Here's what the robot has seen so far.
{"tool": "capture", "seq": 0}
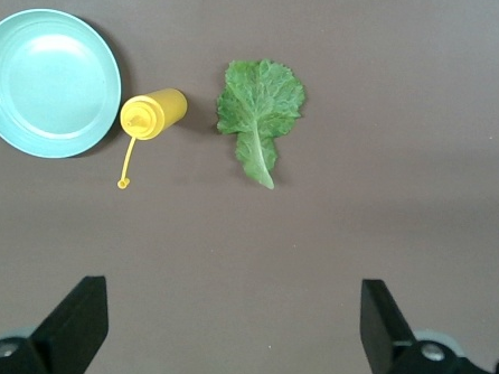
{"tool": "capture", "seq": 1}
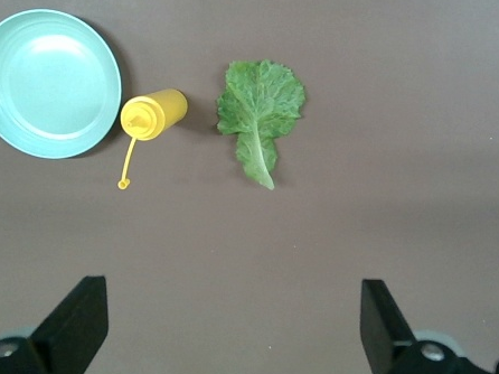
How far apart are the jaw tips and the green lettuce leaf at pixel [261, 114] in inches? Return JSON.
{"estimate_in": 16.6}
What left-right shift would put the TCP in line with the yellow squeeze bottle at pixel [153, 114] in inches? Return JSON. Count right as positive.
{"right_in": -4.1}
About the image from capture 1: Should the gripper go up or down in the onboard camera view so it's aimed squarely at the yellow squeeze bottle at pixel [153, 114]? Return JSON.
{"estimate": "up"}
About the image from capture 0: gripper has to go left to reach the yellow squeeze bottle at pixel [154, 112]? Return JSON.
{"estimate": true}
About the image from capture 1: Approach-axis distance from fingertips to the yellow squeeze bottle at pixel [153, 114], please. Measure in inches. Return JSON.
{"estimate_in": 11.6}
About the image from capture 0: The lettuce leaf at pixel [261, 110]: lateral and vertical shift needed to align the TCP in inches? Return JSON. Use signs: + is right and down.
{"right_in": 0.3, "down_in": -1.6}
